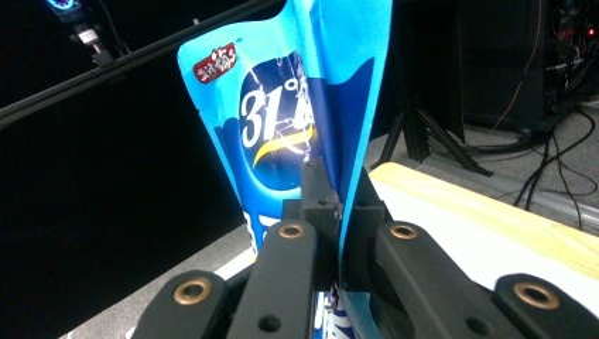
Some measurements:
Give me the range from the camera to pixel column 575, row 14.
=> 1.40 m
Work out whether pixel column 420, row 108 or pixel column 522, row 43 is the more distant one.
=> Pixel column 420, row 108
What's the camera depth reading for pixel column 178, row 215?
=> 1.26 m
Camera distance of pixel column 194, row 174?
=> 1.21 m
Compute the norm of the vector from pixel column 575, row 14 to pixel column 420, row 108.
=> 0.79 m
Estimate depth: pixel column 570, row 288.
=> 0.32 m
From where this photo was taken, how far away is pixel column 404, row 250?
=> 0.07 m
